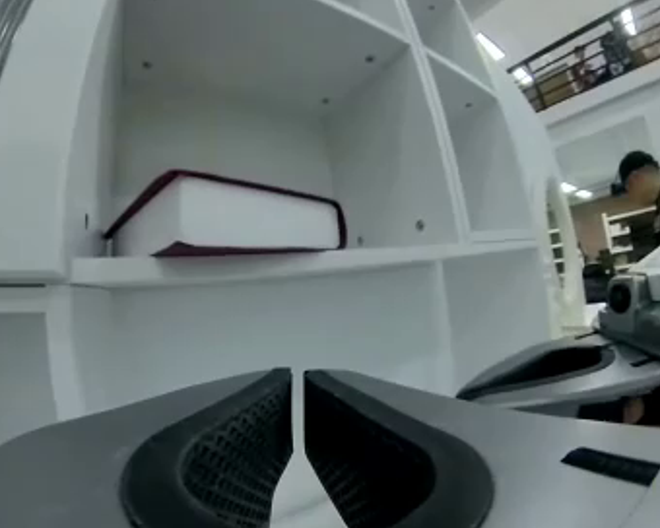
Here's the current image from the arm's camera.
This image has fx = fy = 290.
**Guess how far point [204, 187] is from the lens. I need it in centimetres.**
Its depth is about 16.1 centimetres.

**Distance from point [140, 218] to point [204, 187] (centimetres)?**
Straight line: 8.0 centimetres.

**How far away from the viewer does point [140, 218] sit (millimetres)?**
Around 196 millimetres.

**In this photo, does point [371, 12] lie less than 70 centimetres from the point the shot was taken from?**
Yep

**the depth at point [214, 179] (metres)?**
Somewhere near 0.167 metres.

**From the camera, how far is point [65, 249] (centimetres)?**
12.7 centimetres or so.

